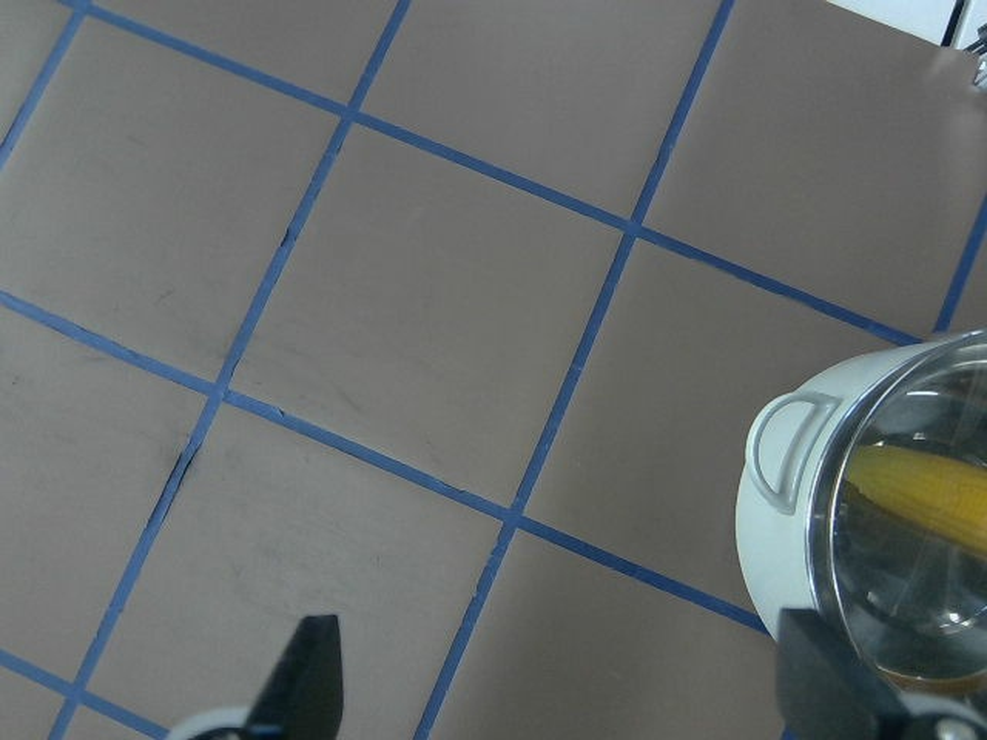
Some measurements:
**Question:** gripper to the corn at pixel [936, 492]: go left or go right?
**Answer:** Right

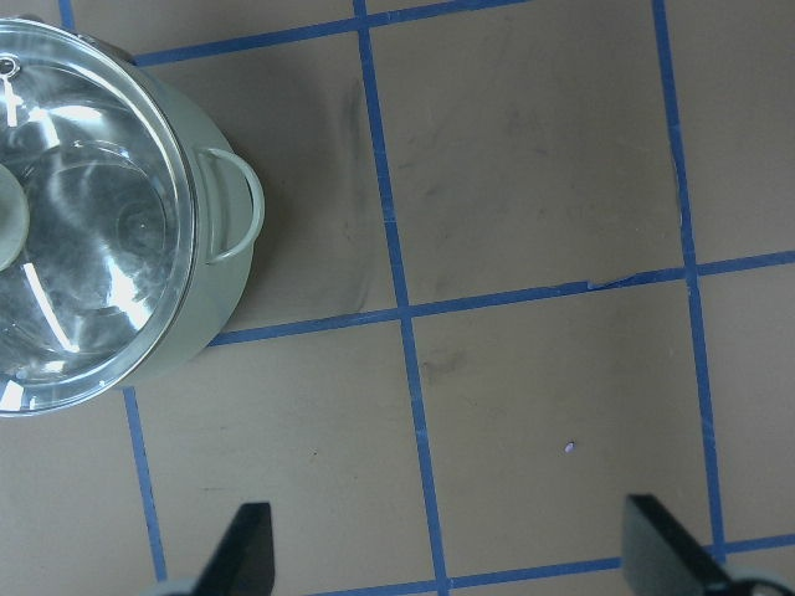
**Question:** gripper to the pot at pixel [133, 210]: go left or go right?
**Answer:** Left

